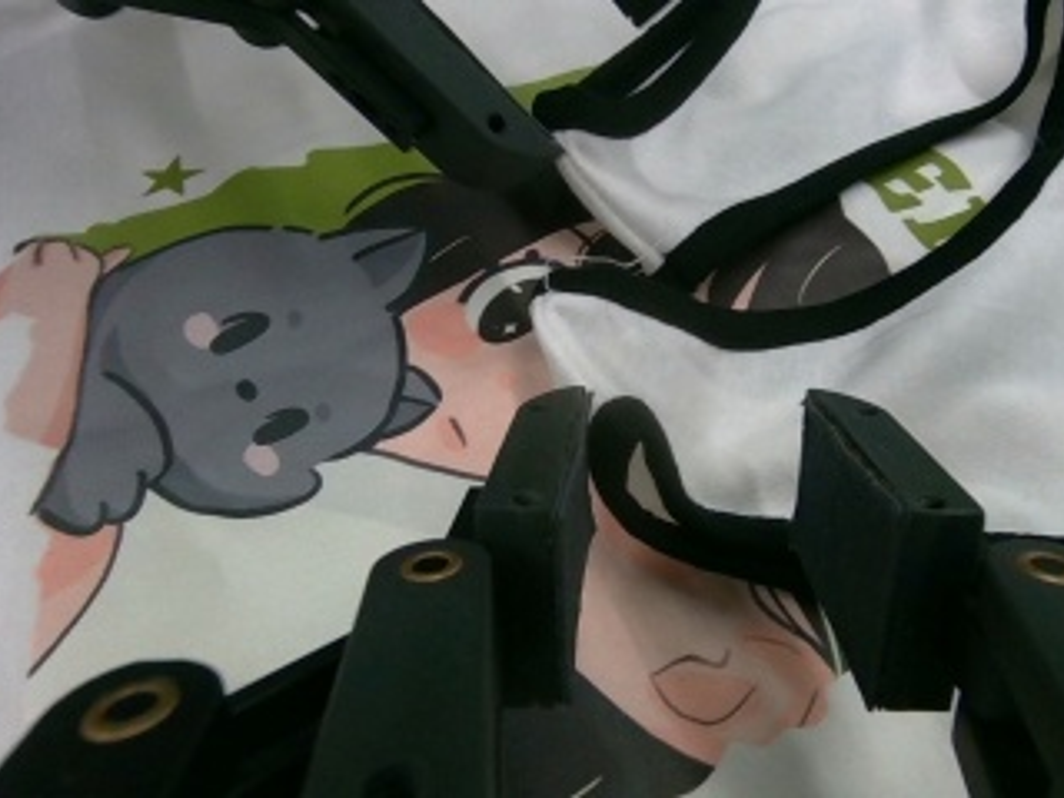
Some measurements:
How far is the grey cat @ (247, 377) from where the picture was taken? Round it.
Depth: 5 inches.
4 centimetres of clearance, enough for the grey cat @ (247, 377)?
no
